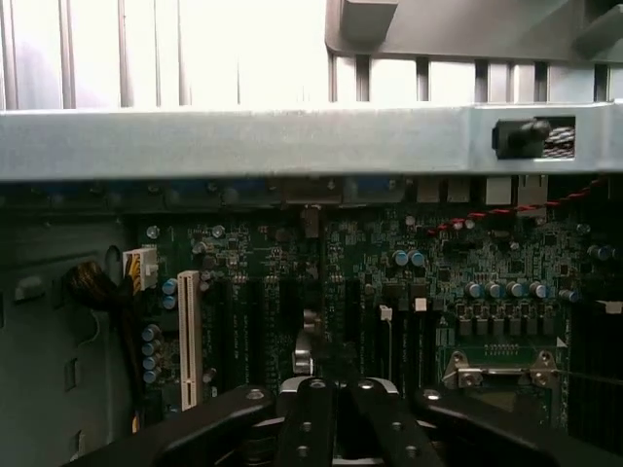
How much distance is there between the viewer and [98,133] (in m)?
0.09

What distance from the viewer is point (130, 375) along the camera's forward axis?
0.787 ft

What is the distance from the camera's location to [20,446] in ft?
0.52

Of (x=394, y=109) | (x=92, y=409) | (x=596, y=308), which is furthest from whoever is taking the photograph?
(x=596, y=308)

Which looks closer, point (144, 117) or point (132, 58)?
point (144, 117)

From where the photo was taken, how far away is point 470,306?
0.795ft

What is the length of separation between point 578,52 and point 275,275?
244 millimetres

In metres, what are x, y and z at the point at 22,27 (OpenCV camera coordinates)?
(-0.186, -0.136, 0.246)

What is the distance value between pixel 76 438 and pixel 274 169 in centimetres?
19.1

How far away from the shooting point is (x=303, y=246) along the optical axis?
0.24 meters

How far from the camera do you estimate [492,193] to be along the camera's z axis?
0.21 metres

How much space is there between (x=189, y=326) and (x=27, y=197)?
124mm

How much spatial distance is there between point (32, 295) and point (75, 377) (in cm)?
5.4

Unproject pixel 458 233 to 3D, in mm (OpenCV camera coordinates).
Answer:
(92, -3, 238)

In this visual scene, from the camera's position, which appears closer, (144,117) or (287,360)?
(144,117)

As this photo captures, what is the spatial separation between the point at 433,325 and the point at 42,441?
212 mm

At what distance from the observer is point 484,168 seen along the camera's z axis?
91mm

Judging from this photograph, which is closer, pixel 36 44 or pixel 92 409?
pixel 92 409

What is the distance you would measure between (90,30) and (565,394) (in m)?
0.39

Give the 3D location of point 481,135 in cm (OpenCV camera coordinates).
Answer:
(4.0, -2.4, 9.0)

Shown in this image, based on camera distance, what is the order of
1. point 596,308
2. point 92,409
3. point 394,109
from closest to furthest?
point 394,109 → point 92,409 → point 596,308

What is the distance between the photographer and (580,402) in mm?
243

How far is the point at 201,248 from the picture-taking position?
9.37 inches
